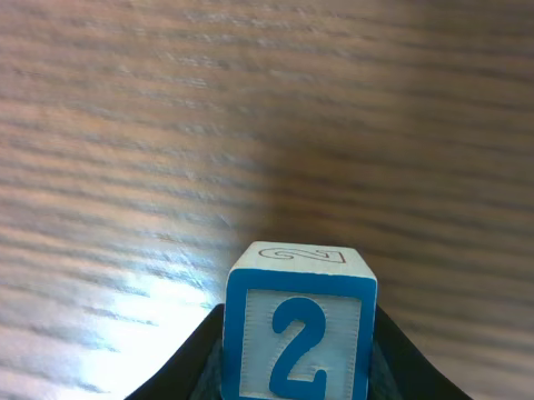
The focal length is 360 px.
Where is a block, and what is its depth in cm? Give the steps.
Pixel: (300, 288)
Endpoints: (224, 320), (373, 325)
Span in the image = sqrt((373 - 224)^2 + (325 - 320)^2) = 149 px
True span: about 3.0 cm
Distance from the camera = focal length * true span / span in the image = 360 * 3.0 / 149 = 7.2 cm
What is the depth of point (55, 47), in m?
0.101
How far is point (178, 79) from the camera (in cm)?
10.0
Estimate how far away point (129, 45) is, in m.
0.100
